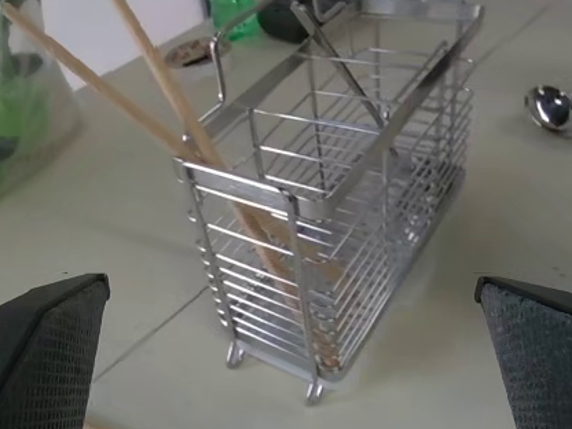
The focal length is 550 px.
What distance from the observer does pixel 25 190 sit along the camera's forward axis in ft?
1.651

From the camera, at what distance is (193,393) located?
30.5 centimetres

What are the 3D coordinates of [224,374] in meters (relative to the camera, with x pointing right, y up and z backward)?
(-0.036, -0.095, -0.314)

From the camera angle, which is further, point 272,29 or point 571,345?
point 272,29

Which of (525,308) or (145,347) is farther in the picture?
(145,347)

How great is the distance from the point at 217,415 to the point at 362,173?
16.1 centimetres

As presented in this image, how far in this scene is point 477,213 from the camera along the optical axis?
1.284ft

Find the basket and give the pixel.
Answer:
(340, 224)

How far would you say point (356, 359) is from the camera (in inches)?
12.22

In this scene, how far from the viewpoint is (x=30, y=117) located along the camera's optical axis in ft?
1.609

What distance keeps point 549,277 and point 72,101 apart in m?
0.478

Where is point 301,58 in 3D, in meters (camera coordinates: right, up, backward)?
(0.008, 0.087, -0.314)

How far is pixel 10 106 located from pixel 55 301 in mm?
455

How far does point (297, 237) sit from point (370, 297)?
0.382 ft

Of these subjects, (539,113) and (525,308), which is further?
(539,113)

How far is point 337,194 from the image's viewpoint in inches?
8.26

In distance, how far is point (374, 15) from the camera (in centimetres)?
35.1

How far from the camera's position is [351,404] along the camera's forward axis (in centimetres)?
28.9
